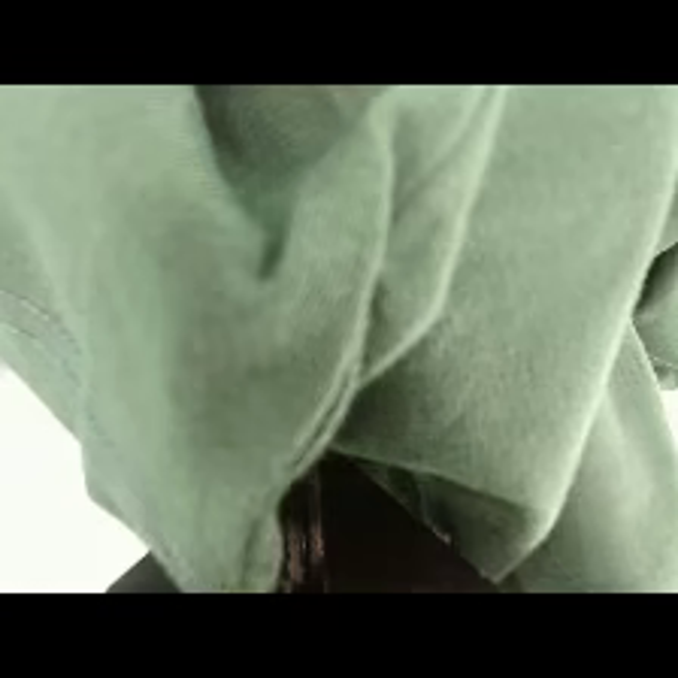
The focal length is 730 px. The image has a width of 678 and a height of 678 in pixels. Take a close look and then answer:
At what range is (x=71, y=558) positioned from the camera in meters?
0.187
